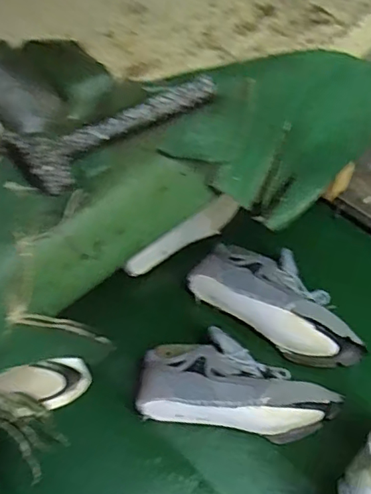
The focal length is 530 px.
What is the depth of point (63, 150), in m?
0.485
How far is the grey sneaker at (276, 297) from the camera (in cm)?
81.8
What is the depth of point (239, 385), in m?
0.712
